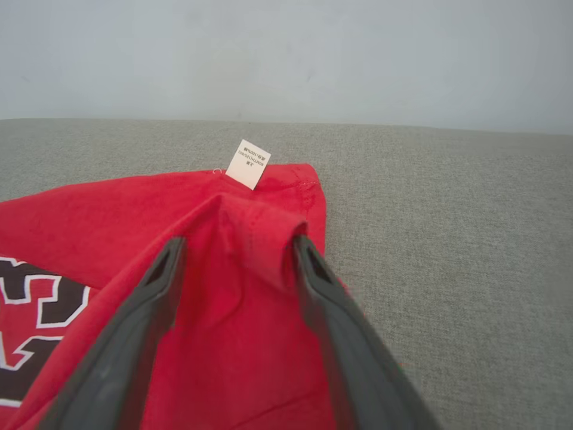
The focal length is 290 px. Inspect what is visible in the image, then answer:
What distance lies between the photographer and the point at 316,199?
0.206 m

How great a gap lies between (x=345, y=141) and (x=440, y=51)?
195mm

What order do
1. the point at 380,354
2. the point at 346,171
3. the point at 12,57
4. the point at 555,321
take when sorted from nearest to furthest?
1. the point at 380,354
2. the point at 555,321
3. the point at 346,171
4. the point at 12,57

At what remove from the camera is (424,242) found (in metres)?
0.189

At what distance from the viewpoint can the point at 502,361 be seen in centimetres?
14.3

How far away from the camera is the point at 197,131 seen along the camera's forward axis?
0.309 meters

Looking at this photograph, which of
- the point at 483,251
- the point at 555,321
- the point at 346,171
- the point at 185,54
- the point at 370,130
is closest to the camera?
the point at 555,321

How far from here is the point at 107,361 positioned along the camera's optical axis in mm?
59

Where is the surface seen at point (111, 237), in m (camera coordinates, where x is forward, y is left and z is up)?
(0.177, 0.113, -0.015)

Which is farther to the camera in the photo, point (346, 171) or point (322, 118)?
point (322, 118)

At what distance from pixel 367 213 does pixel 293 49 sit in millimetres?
288

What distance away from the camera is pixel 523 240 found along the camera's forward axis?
191 mm

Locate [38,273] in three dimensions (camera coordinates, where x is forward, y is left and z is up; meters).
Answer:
(0.146, 0.138, -0.033)

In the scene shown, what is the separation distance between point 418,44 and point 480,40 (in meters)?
0.064

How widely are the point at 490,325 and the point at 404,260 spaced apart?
0.049 metres

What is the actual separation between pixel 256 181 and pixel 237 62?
0.279 m

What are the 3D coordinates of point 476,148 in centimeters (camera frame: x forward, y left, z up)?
(27.1, -16.2, 5.7)

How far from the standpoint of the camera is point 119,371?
5.8cm

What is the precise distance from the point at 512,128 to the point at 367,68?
203mm

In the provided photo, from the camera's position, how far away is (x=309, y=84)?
41.7 cm

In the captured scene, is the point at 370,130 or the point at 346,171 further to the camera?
the point at 370,130

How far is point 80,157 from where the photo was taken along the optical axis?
0.269 m

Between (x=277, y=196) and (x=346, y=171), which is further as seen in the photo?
(x=346, y=171)
